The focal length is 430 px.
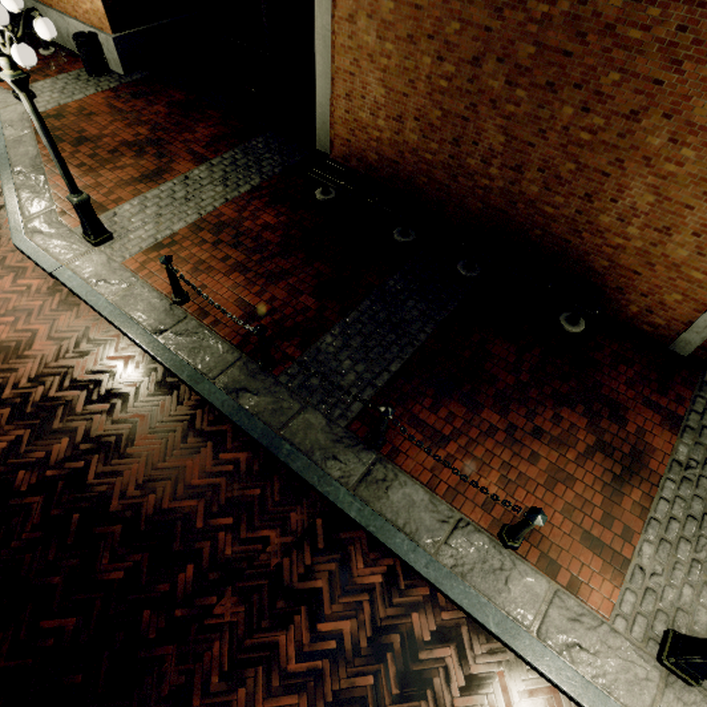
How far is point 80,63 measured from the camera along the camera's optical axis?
1229 cm

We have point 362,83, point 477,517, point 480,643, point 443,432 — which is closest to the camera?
point 480,643

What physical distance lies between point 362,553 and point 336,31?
8.26 metres

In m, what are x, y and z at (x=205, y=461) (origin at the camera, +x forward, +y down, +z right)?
(5.51, 1.44, -1.96)

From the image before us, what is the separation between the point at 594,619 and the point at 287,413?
4.34 m

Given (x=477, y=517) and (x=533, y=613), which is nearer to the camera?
(x=533, y=613)

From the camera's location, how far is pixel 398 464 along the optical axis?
5528 mm

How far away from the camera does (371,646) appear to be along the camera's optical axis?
4.36 metres

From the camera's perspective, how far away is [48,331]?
6.67m

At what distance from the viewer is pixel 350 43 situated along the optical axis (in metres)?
7.52

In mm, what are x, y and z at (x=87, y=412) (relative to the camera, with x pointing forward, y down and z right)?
(5849, 837, -3710)

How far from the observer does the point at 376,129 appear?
8192 millimetres

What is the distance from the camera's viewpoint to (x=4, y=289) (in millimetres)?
7159

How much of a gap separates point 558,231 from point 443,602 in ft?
19.4

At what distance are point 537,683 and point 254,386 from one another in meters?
4.84

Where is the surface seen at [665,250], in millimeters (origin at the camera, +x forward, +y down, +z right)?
(6349, -1485, 4552)

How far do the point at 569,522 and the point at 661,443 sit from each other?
2.01 meters

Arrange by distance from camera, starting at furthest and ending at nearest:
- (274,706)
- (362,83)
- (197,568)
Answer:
1. (362,83)
2. (197,568)
3. (274,706)

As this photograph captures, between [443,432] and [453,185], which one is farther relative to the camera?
[453,185]

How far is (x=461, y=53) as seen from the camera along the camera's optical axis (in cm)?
653

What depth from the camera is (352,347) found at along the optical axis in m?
6.66

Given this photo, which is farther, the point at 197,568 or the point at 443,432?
the point at 443,432

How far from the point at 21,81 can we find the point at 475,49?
20.4 ft
